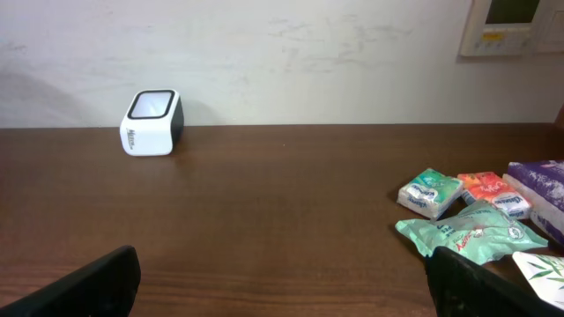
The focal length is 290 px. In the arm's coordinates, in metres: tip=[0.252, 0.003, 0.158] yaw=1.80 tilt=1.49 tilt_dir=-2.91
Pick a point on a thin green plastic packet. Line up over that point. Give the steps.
Thin green plastic packet: at (480, 233)
Going straight down, the gripper lands: below the image
Gap right in the image ≈ 0.202 m
Gap up in the image ≈ 0.151 m
Image right, in the arm's axes = (cos(yaw), sin(yaw)) = (cos(1.80), sin(1.80)) = (-0.227, 0.974)
Image up, in the arm's axes = (-sin(yaw), cos(yaw)) = (-0.974, -0.227)
Move = gap right × image right + gap up × image up = 0.202 × (-0.227, 0.974) + 0.151 × (-0.974, -0.227) = (-0.193, 0.162) m
New position = tip + move = (0.252, 0.003) + (-0.193, 0.162) = (0.059, 0.165) m
Length of the move = √((-0.193)² + 0.162²) = 0.252 m
Lined up before moving (within 0.02 m)? 0.252 ≥ 0.02, so no
